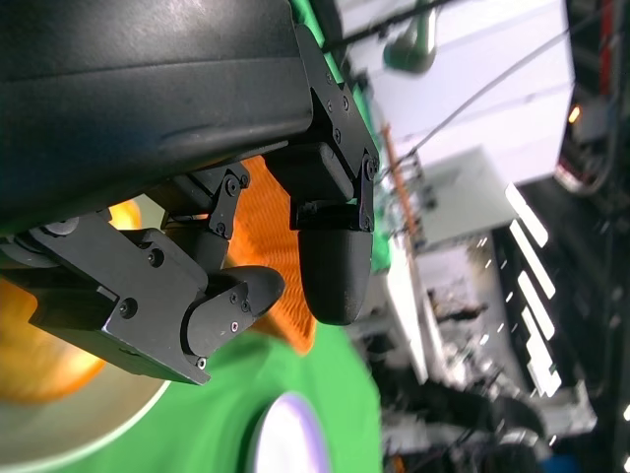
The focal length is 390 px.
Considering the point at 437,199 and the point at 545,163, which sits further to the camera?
the point at 545,163

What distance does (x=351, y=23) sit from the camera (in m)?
1.56

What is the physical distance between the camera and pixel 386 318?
1.45 m

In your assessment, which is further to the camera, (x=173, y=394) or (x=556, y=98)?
(x=556, y=98)

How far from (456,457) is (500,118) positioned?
2.43 metres

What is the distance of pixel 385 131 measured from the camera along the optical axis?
4.256ft

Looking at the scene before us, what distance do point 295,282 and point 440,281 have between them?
6.23 m

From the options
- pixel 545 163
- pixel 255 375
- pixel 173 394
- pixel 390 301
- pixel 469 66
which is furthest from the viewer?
pixel 545 163

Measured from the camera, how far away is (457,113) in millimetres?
1773

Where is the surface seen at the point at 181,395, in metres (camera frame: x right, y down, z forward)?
(-0.127, 0.144, 0.347)

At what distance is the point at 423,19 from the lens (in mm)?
1214

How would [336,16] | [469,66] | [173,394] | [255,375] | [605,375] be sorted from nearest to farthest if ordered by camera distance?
[173,394], [255,375], [336,16], [469,66], [605,375]

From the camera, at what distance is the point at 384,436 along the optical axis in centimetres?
267.1

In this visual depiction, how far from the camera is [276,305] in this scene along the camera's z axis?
37.5cm

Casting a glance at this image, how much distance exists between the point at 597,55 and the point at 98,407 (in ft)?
14.54

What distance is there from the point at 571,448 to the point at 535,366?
44.57 inches

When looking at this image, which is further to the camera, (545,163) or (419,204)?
(545,163)

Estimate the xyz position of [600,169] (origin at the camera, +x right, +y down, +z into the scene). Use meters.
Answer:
(2.934, -0.707, 3.993)

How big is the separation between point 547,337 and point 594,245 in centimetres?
168.9

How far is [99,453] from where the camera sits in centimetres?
26.3

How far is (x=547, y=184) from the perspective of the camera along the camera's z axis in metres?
4.95

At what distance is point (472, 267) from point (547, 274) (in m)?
1.10

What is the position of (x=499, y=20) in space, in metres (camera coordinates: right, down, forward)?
(0.738, -0.900, 1.577)
